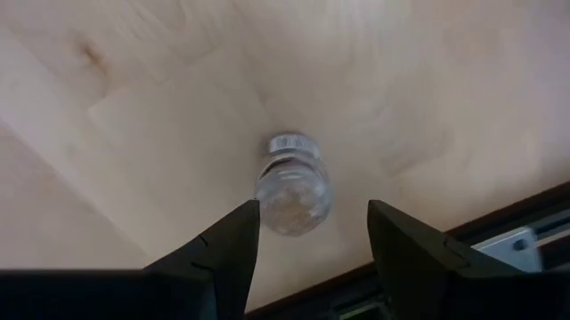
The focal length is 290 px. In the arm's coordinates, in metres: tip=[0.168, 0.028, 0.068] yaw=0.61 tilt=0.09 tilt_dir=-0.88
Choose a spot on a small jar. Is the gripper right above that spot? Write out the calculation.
Small jar: at (294, 194)
Spot straight below the gripper: (307, 170)
Gap right in the picture ≈ -0.006 m
Gap up in the picture ≈ -0.007 m
Picture right, in the arm's axes = (cos(yaw), sin(yaw)) = (cos(0.61), sin(0.61)) = (0.820, 0.573)
Picture up, in the arm's axes = (-sin(yaw), cos(yaw)) = (-0.573, 0.820)
Move = gap right · picture right + gap up · picture up = -0.006 · (0.820, 0.573) + (-0.007) · (-0.573, 0.820) = (-0.001, -0.009) m
Goal = tip + move = (0.168, 0.028) + (-0.001, -0.009) = (0.167, 0.019) m
Distance to move = √((-0.001)² + (-0.009)²) = 0.009 m
Lined up (within 0.02 m)? 0.009 < 0.02, so yes
